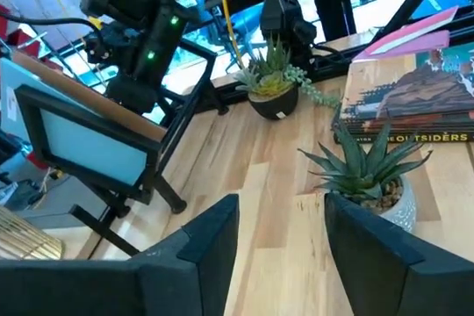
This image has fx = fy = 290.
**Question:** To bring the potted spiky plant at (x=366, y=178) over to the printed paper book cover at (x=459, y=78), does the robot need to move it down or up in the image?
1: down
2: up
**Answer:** 2: up

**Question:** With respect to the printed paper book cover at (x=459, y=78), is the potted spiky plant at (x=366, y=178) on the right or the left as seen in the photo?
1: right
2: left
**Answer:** 2: left

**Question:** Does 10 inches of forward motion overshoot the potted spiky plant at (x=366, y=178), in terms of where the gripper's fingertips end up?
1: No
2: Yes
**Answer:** 2: Yes

